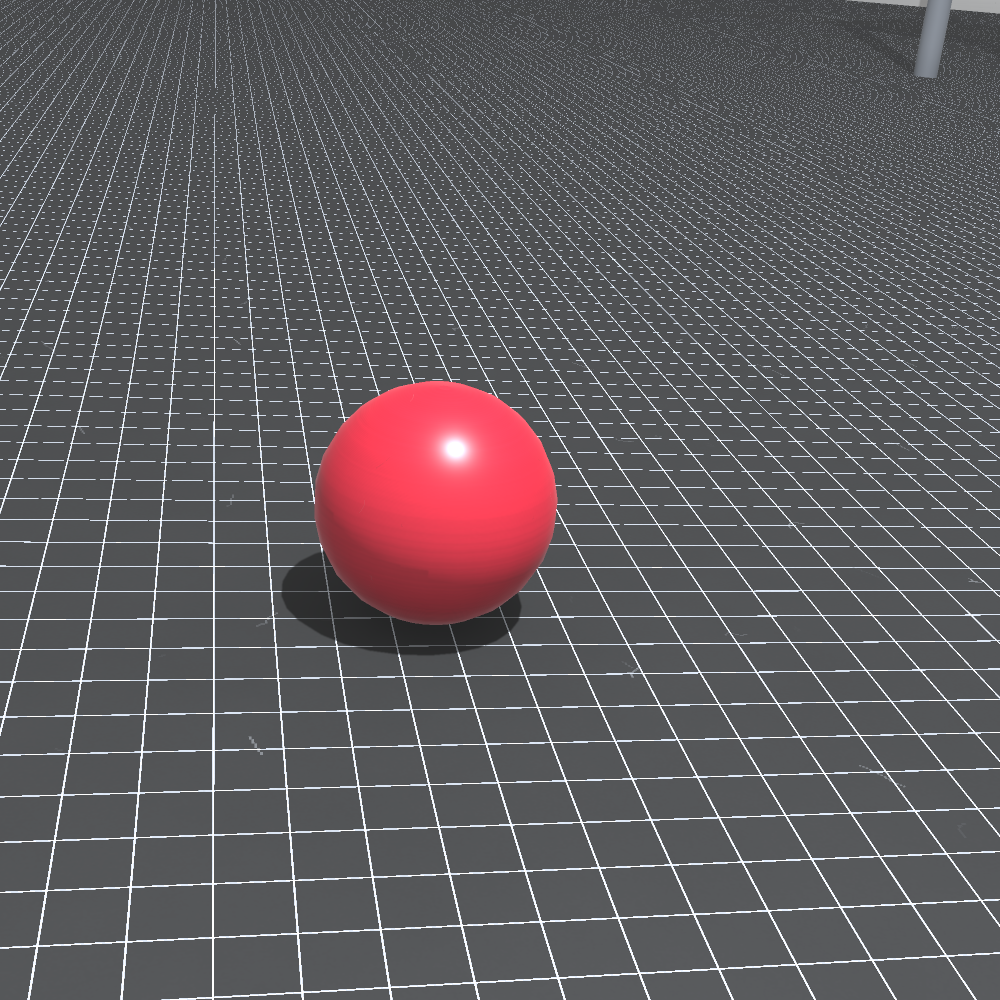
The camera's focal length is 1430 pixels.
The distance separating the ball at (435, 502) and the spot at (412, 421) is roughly 2.0 centimetres.
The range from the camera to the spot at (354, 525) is 31.1 centimetres.
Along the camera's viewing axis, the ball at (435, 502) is 30.5 centimetres out.
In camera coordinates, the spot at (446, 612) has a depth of 32.0 centimetres.
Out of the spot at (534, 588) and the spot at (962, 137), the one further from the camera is the spot at (962, 137).
